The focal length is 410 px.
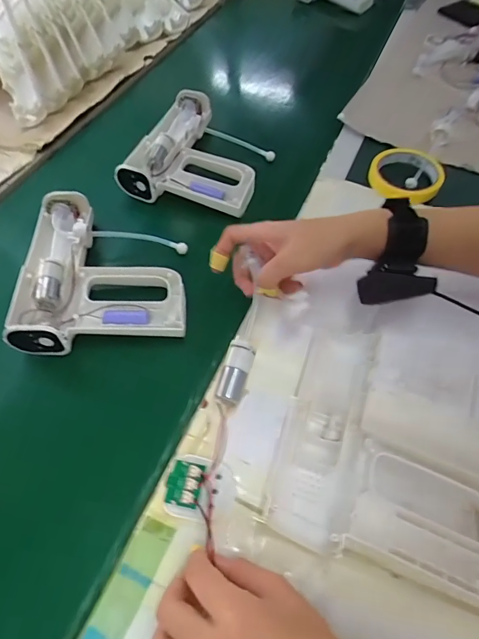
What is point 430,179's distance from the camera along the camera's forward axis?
1.809 ft

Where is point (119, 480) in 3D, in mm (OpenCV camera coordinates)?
(-212, 286, 719)

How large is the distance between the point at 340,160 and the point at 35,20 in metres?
0.58

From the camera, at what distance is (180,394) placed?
783mm

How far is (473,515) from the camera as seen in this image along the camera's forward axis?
13.05 inches

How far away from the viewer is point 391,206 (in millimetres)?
366

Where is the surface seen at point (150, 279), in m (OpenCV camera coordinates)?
(-0.101, -0.046, 0.463)

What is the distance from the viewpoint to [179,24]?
833mm

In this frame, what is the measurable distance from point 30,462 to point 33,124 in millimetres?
570

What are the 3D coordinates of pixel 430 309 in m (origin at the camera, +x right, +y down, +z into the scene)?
(0.202, -0.010, 0.428)

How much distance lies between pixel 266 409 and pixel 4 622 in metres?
0.51

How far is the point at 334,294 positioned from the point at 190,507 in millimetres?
261

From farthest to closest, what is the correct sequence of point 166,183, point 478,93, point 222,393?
point 478,93
point 166,183
point 222,393

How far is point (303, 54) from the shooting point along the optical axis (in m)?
1.12

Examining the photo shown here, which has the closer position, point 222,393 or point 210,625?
point 210,625

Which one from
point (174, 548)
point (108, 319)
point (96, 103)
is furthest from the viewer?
point (96, 103)

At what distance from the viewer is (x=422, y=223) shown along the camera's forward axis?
35.4 cm

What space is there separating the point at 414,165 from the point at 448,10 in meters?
0.48

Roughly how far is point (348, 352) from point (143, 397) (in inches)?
19.13

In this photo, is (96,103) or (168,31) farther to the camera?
(168,31)

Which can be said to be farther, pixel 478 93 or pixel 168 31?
pixel 168 31

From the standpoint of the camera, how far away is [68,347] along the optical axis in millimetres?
421

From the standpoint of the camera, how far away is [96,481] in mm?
706
